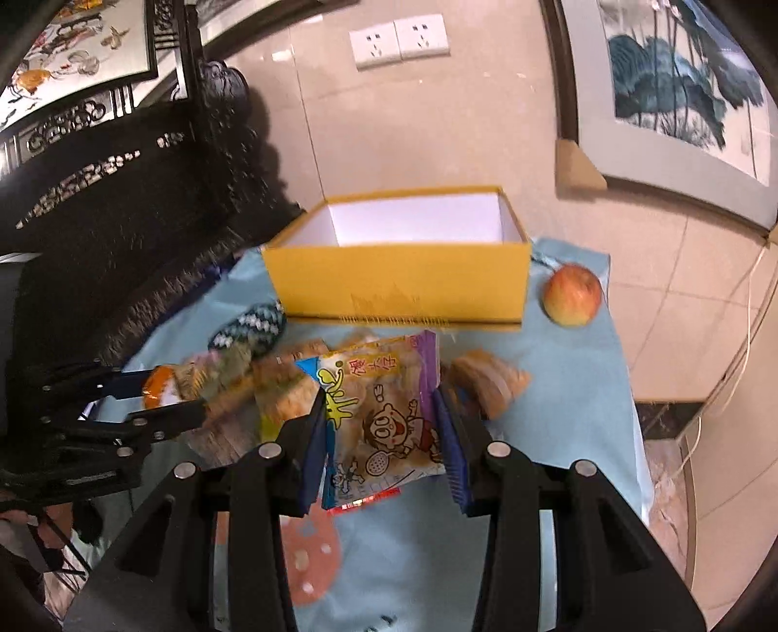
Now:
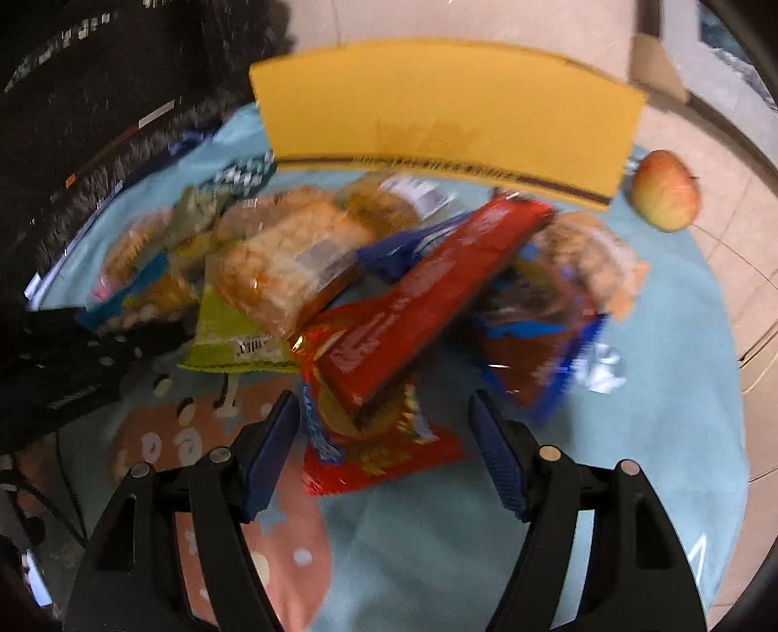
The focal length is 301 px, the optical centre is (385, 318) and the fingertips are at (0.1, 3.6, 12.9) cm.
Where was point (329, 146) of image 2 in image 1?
[322, 309]
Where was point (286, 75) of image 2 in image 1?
[288, 261]
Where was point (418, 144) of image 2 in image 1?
[380, 308]
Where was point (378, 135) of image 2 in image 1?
[353, 303]
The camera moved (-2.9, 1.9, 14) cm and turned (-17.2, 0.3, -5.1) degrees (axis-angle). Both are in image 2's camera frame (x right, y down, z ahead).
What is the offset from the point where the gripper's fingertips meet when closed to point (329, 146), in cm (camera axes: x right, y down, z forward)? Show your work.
Same point in image 1: (322, 309)
Lens distortion: too large to triangulate
Depth by eye ≈ 23.7 cm
Right of the camera ≈ -5.1 cm
Down from the camera ≈ -15.6 cm
From the fingertips = (right, down, depth) − fingertips = (-5.1, -15.6, 23.7) − (0.1, 3.6, 12.9) = (-5.2, -19.2, 10.8) cm
If I closed now, would that point be between the fingertips? no
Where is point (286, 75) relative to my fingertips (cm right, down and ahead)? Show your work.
Same point in image 1: (288, 261)
Lens distortion: too large to triangulate
Depth by eye ≈ 18.0 cm
Right of the camera ≈ -8.3 cm
Down from the camera ≈ -20.4 cm
From the fingertips = (right, down, depth) − fingertips = (-8.3, -20.4, 18.0) − (0.1, 3.6, 12.9) = (-8.4, -24.0, 5.1) cm
If I closed now, would that point be between the fingertips? no
